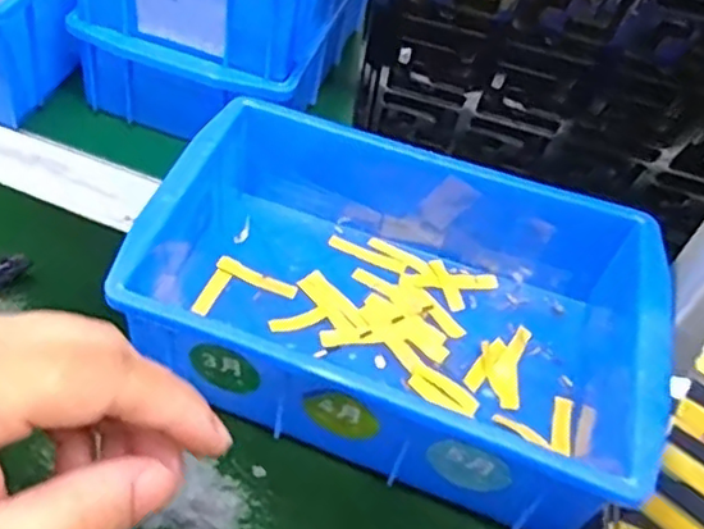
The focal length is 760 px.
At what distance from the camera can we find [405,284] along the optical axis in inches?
14.54

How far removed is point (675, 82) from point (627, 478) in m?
0.163

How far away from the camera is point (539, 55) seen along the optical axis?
0.338 metres

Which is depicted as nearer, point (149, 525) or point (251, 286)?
point (149, 525)

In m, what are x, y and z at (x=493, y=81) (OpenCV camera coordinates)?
(0.066, -0.086, 0.361)

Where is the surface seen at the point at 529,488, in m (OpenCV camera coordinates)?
(0.058, 0.075, 0.278)

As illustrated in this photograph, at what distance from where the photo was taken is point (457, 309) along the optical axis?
36.4 cm

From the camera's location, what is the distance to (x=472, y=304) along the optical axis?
36.7 cm

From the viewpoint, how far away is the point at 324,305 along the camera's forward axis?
0.353 m

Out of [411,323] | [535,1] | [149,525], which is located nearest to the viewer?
[149,525]

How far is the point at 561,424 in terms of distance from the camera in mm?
334

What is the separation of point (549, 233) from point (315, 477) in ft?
0.494

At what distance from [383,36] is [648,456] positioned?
0.669 feet

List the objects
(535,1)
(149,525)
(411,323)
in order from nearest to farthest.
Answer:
(149,525) → (535,1) → (411,323)

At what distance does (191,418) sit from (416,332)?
0.546 feet

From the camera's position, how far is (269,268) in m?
0.368

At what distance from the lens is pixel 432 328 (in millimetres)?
352

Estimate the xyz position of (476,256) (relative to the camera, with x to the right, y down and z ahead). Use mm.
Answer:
(59, -5, 381)

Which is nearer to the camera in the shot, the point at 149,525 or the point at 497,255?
the point at 149,525

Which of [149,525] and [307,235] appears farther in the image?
[307,235]

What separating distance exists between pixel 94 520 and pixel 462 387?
18.7cm

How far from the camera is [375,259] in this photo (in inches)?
14.91

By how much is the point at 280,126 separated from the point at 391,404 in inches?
6.16
